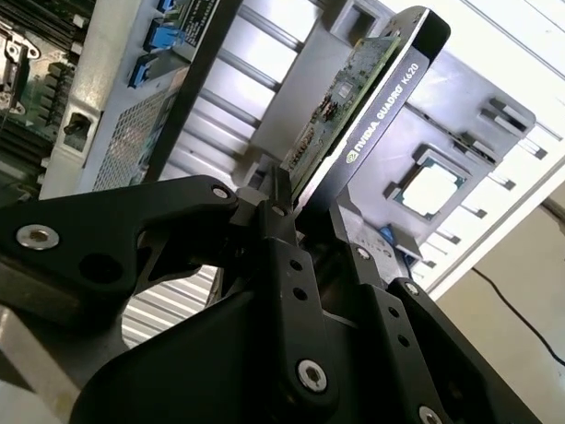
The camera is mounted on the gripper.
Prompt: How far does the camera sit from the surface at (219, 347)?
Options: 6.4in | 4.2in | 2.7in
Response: 2.7in

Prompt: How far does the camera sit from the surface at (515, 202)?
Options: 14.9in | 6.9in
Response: 14.9in

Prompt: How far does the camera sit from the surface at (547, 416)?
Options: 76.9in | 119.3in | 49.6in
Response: 76.9in

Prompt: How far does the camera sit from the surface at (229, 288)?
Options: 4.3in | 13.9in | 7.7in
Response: 4.3in

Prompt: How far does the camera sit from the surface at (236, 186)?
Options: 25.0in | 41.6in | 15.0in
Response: 15.0in

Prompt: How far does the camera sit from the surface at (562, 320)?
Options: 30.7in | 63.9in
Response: 63.9in

